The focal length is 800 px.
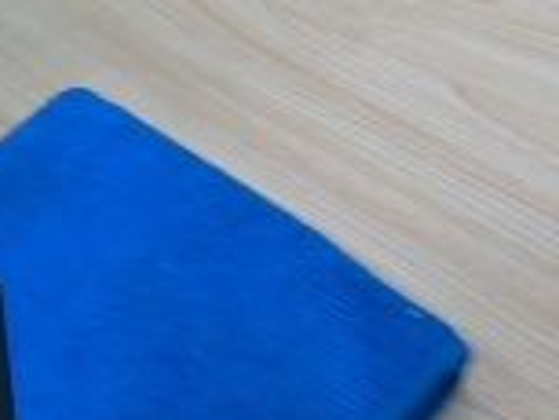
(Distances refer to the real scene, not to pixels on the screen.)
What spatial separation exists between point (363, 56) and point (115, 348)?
145mm

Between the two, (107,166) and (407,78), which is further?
(407,78)

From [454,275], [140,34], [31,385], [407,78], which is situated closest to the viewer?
[31,385]

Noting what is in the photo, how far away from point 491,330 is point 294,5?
0.519 ft

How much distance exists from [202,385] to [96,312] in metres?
0.035

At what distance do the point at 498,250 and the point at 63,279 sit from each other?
4.55 inches

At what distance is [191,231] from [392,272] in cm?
5.6

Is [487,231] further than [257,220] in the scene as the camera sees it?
Yes

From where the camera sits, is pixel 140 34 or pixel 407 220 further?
pixel 140 34

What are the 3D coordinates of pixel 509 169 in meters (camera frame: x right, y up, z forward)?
(0.068, 0.012, 0.237)

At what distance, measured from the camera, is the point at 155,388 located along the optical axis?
0.572 feet

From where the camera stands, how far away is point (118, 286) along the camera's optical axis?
19.4 cm

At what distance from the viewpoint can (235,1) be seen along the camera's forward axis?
0.310m

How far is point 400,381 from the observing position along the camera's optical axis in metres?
0.162

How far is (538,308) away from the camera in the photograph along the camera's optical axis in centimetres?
20.3

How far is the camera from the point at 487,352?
195mm

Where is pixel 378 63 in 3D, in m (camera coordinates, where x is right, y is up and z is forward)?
(0.034, 0.050, 0.277)

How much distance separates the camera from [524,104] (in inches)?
10.06

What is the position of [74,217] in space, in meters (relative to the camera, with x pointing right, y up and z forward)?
(-0.054, -0.002, 0.209)

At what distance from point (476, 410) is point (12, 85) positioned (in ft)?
0.650

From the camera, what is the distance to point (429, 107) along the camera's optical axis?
0.259 metres

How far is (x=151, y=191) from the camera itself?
0.690 feet

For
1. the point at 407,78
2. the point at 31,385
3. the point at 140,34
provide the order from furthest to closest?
the point at 140,34 > the point at 407,78 > the point at 31,385
